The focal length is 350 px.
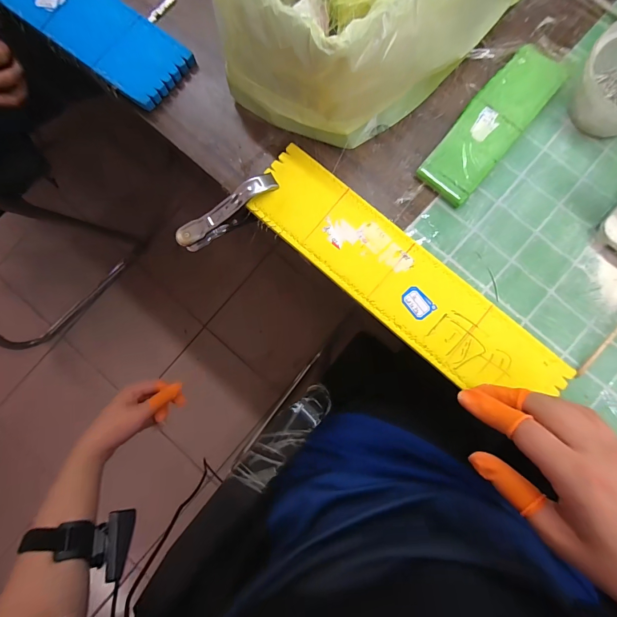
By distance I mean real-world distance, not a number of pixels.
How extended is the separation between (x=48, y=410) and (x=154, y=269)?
0.643 m

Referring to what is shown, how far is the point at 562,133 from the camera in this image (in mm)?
359

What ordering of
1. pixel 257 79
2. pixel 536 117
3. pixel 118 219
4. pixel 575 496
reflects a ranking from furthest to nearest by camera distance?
pixel 118 219
pixel 536 117
pixel 257 79
pixel 575 496

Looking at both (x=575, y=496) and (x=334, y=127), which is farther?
(x=334, y=127)

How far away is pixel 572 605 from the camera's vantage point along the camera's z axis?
0.280m

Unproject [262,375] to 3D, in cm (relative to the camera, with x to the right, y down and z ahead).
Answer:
(-13.5, 19.7, 102.5)

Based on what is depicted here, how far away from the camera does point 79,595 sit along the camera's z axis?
36.3cm

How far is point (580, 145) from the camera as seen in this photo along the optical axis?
0.356m

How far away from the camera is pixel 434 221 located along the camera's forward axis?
0.354 m

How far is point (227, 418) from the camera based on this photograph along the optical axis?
1000 mm

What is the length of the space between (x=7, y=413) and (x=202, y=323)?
669 mm

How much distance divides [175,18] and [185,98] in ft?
0.319

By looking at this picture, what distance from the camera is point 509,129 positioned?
34.9 cm

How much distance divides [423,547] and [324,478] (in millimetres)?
116

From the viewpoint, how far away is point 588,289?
34.2 centimetres

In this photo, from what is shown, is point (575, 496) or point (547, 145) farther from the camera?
point (547, 145)

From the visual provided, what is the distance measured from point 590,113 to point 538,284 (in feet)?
0.561

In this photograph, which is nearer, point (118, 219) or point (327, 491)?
point (327, 491)

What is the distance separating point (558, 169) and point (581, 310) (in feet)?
0.475

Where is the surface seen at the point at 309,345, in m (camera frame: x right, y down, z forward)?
(0.002, 0.107, 1.008)

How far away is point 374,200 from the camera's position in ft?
1.174

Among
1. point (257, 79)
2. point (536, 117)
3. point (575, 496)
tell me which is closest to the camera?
point (575, 496)

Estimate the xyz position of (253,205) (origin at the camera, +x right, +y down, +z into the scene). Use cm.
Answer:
(-5.6, -10.4, 35.0)
